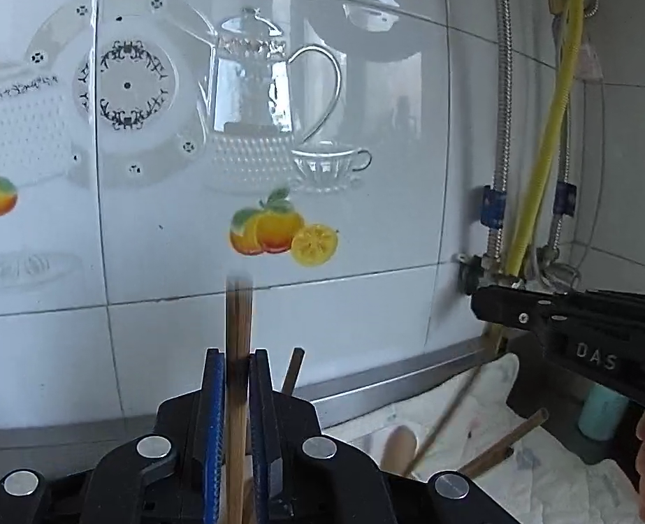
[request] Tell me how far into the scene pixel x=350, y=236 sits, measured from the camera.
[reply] 39.1 cm
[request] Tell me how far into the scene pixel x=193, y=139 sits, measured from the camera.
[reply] 29.7 cm
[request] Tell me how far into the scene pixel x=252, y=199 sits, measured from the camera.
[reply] 33.4 cm
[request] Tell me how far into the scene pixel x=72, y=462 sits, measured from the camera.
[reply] 28.9 cm
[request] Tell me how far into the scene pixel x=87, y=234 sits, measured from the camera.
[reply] 27.6 cm
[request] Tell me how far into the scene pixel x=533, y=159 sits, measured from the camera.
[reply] 50.5 cm
